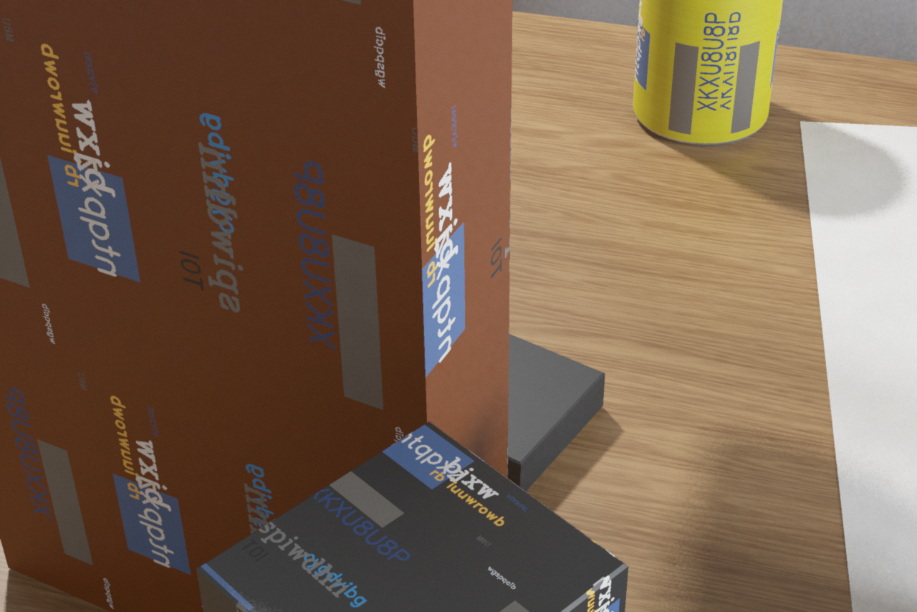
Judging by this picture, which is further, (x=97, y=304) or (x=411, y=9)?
(x=97, y=304)

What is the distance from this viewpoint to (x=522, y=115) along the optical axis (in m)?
0.875

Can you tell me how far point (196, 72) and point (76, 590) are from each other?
0.263m

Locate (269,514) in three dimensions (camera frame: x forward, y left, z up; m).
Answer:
(0.511, 0.061, -0.068)

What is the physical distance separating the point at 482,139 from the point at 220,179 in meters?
0.073

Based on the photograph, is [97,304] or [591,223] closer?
[97,304]

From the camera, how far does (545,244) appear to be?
77.9 cm

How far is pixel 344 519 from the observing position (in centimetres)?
36.5

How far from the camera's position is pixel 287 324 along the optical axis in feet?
1.487

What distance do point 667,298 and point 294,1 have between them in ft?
1.287

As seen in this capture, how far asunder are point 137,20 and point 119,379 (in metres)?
0.139

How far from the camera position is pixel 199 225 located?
0.447 meters

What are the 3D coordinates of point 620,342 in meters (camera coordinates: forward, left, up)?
(0.719, -0.074, -0.017)

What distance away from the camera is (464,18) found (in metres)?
0.395

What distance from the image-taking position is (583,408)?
2.183 ft

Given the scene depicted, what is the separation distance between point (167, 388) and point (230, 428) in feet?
0.078

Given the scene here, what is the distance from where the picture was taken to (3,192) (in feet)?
1.577

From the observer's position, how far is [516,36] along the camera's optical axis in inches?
37.24

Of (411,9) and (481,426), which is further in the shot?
(481,426)

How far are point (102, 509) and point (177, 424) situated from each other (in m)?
0.070

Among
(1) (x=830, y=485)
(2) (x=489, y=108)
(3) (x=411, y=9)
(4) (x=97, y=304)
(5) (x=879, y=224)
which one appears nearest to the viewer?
(3) (x=411, y=9)

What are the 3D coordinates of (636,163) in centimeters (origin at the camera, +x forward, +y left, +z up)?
(83.6, -9.4, 7.6)

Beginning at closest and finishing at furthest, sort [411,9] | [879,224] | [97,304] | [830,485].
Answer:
[411,9]
[97,304]
[830,485]
[879,224]
